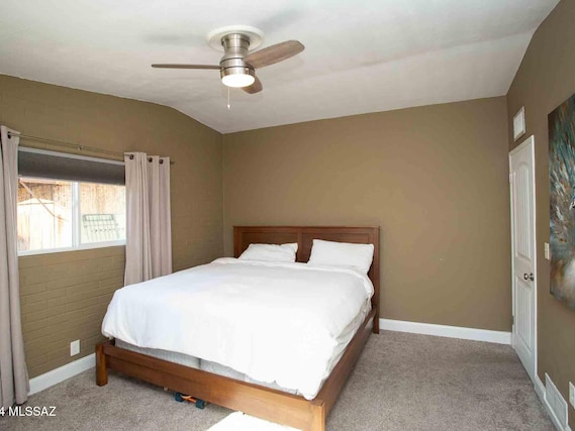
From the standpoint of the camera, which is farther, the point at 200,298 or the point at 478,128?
the point at 478,128

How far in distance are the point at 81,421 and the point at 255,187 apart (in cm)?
309

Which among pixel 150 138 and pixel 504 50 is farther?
pixel 150 138

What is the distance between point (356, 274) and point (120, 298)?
2.05 meters

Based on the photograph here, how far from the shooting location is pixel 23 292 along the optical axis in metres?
2.44

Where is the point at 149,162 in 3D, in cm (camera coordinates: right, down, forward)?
(-148, -57, 338)

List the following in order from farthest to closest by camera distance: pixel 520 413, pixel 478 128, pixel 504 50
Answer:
pixel 478 128, pixel 504 50, pixel 520 413

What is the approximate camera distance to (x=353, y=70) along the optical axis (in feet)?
9.17

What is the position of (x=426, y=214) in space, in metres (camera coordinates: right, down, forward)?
(1.57, -0.01, 3.51)

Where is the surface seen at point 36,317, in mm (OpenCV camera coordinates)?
(-1989, 811, 2518)

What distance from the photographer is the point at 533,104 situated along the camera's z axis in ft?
7.64

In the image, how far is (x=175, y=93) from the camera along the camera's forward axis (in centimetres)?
324

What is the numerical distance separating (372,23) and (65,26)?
6.21 ft

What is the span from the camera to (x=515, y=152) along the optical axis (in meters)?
2.84

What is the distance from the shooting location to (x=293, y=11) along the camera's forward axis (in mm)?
1861

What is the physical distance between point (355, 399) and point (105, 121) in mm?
3246

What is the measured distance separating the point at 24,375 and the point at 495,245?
4280 millimetres

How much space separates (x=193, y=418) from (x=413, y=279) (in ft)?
8.55

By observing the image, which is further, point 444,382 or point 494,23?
point 444,382

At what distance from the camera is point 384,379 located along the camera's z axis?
2.55 metres

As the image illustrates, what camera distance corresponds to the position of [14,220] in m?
2.31

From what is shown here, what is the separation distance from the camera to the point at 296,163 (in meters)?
4.18

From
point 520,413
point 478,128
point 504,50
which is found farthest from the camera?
point 478,128
